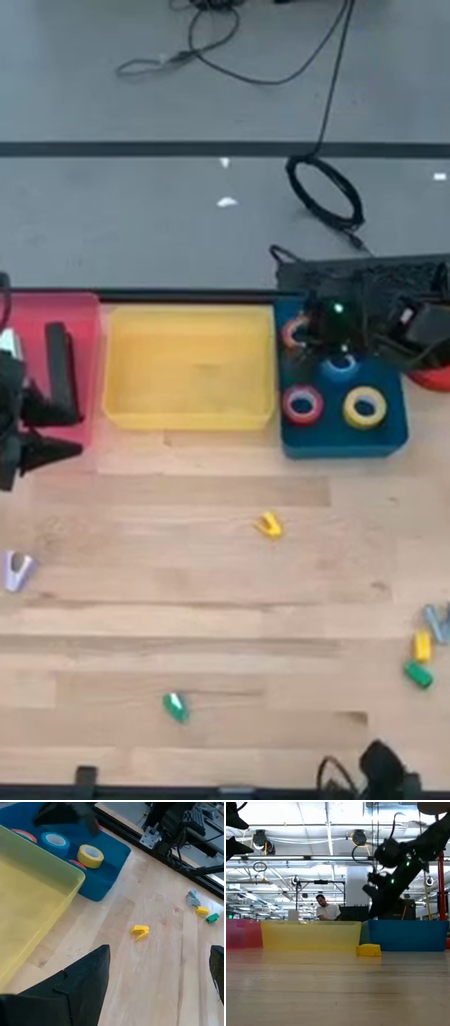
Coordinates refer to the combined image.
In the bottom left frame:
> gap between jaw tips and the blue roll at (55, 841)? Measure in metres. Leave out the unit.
0.447
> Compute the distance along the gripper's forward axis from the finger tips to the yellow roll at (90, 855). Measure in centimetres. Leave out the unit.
41.3
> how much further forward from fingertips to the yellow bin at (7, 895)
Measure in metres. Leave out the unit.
0.236
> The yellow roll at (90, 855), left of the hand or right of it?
left
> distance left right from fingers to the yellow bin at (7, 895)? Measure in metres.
left by 0.237
